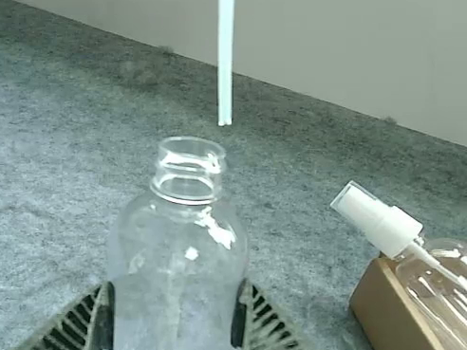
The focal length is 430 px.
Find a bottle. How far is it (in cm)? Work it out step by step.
Location: (178, 240)
Endpoints: (115, 286), (236, 294)
Apparent size = sqrt((236 - 115)^2 + (294 - 286)^2) = 121 px
Physical size ≈ 3.4 cm
Distance = focal length * physical size / apparent size = 430 * 3.4 / 121 = 12.1 cm
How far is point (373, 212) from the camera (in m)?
0.22
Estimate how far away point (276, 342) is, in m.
0.10
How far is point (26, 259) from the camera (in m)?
0.25
